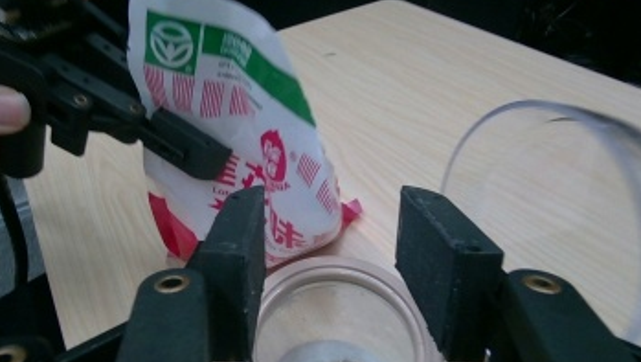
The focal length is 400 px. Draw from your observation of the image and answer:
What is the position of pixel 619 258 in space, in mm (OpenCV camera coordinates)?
(215, 56, 296)

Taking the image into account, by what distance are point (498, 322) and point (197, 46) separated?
0.15 meters

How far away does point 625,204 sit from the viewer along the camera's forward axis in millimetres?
336

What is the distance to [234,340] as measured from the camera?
0.07 metres

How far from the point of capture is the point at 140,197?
0.34 m

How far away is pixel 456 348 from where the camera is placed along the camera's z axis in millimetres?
76

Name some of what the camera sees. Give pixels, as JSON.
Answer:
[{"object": "clear lid", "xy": [572, 212]}, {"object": "glass jar", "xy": [342, 359]}]

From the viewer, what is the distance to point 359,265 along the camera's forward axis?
0.18m

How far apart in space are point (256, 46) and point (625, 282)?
291 mm

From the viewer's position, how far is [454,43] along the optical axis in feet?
1.85

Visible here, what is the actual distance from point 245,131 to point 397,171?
0.21m

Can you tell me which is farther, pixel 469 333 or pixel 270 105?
pixel 270 105

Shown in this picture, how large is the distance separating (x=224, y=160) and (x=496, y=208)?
0.24 metres

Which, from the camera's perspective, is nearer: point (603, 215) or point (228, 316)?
point (228, 316)

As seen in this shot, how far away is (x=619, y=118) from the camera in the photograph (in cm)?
42.8

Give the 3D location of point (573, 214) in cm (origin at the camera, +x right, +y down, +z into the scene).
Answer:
(20.2, 2.7, 32.8)

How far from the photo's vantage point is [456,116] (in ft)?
1.41

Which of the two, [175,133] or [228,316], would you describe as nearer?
[228,316]
